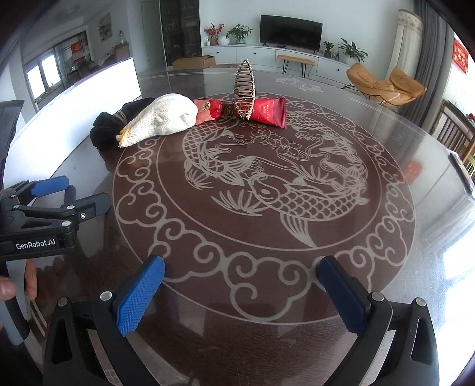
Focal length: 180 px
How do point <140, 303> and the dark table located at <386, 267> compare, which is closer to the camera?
point <140, 303>
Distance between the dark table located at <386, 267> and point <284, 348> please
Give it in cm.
~9.8 centimetres
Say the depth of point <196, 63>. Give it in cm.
~196.6 centimetres
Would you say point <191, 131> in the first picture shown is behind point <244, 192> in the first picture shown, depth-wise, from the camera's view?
yes
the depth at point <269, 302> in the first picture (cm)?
~9.7 centimetres
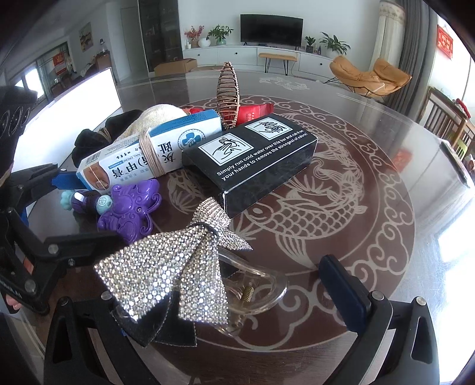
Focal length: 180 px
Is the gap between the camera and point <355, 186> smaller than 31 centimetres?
yes
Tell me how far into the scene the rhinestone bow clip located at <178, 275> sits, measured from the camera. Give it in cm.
~6.5 centimetres
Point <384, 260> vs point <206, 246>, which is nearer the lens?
point <206, 246>
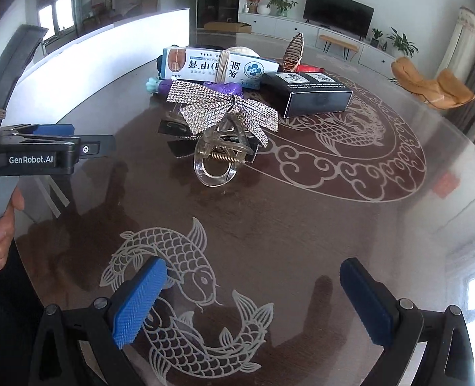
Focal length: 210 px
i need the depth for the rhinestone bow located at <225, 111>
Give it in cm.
~12.8 centimetres
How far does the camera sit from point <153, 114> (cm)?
~20.4 centimetres
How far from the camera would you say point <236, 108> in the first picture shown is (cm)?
~19.8 centimetres
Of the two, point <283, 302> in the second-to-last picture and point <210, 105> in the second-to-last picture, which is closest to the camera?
point <283, 302> in the second-to-last picture
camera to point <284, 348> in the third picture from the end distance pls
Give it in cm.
~7.9 centimetres
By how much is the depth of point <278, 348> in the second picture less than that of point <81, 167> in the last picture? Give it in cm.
8.0 centimetres
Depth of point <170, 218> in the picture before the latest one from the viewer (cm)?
~13.1 centimetres
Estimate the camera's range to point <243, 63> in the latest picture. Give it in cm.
~20.4 centimetres
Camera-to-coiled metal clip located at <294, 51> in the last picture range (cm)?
~25.0 centimetres
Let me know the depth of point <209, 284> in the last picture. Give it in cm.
~10.8 centimetres
